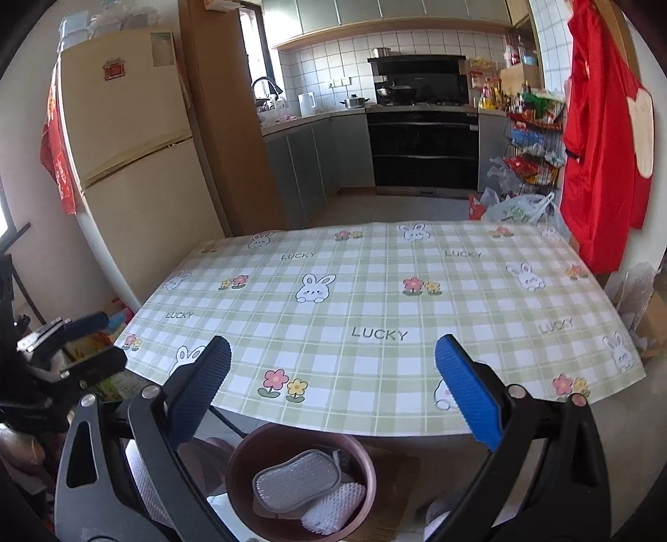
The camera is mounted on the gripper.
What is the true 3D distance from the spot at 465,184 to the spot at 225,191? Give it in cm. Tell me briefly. roughly 183.9 cm
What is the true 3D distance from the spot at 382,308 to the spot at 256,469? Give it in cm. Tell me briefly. roughly 41.9 cm
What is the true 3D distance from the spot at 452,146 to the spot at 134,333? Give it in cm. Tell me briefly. roughly 221.5 cm
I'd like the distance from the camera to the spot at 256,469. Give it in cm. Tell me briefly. It's roughly 37.8 cm from the lens.
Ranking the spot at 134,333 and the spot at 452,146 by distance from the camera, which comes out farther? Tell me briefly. My answer is the spot at 452,146.
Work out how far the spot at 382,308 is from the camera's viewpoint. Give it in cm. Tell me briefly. Roughly 46.2 cm.
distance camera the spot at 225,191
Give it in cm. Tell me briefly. About 94.5 cm.
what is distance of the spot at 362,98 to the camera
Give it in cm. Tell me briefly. It's roughly 211.0 cm from the lens.
